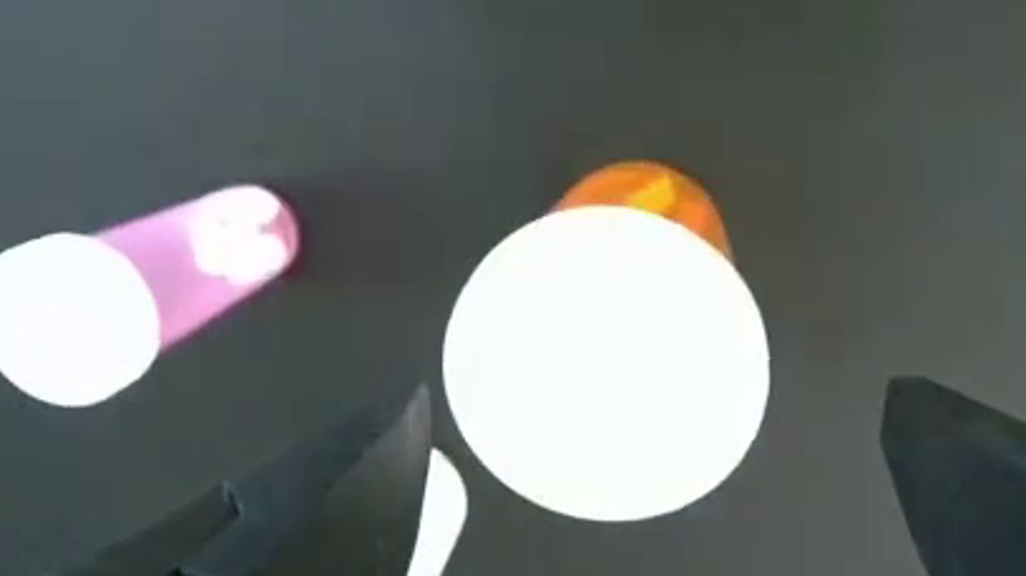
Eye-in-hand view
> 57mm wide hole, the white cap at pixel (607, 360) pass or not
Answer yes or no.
Yes
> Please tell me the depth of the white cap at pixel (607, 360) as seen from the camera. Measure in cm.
Roughly 10.5cm
